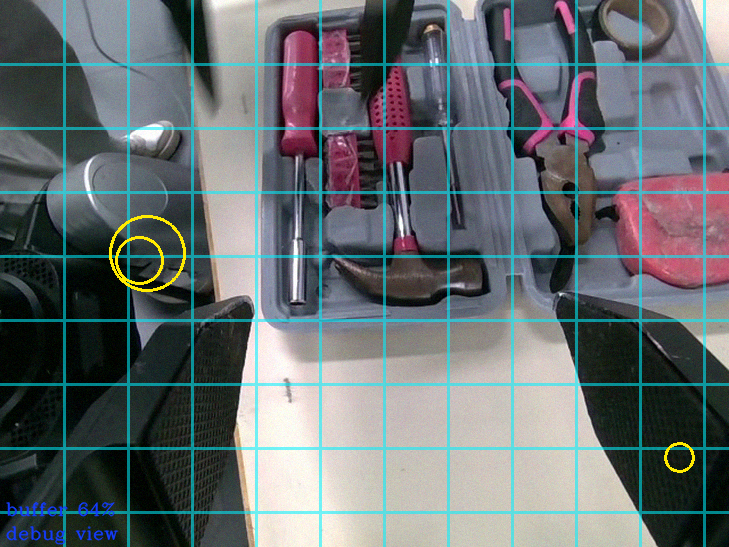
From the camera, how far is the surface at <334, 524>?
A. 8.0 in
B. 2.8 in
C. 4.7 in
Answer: A
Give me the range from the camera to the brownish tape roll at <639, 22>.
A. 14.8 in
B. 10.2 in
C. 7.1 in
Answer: B
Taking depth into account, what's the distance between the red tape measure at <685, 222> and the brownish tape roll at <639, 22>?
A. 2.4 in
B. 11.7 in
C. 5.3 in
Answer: C
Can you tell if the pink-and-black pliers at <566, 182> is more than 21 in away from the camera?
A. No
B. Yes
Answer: A
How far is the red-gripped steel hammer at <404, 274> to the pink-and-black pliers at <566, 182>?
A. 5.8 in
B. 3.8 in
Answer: B
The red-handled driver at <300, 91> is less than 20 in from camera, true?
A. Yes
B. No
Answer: A
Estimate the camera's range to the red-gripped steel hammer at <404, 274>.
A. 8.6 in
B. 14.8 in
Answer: A
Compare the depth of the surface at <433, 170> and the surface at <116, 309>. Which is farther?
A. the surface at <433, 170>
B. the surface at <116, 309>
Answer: B
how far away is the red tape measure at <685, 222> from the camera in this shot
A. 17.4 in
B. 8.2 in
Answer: B
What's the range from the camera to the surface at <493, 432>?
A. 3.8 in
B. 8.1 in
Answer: B
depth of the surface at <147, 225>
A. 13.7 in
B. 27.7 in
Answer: A
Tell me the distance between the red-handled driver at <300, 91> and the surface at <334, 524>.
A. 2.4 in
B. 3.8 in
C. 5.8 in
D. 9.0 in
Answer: D
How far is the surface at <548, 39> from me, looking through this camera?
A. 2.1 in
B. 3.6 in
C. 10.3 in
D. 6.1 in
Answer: C
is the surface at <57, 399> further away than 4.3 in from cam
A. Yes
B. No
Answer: A
